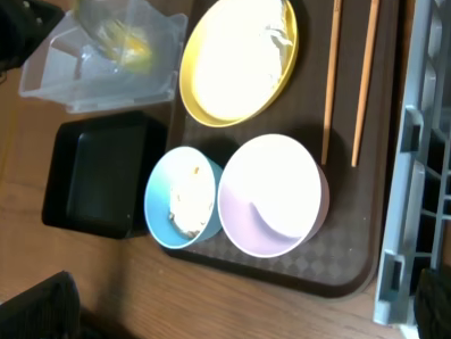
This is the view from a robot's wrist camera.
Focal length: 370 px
Q: To aim at the wooden chopstick at column 370, row 46, where should the TCP go, across and up or down (centimeters)?
A: To center the wooden chopstick at column 370, row 46 on the tool axis, the gripper moves 12.7 centimetres right and 3.0 centimetres up.
Q: What is the projected distance from the fingertips to the wooden chopstick at column 370, row 46 along the approach direction (centimeters)?
A: The wooden chopstick at column 370, row 46 lies ahead of the gripper tips, along the gripper axis, by 30.9 centimetres.
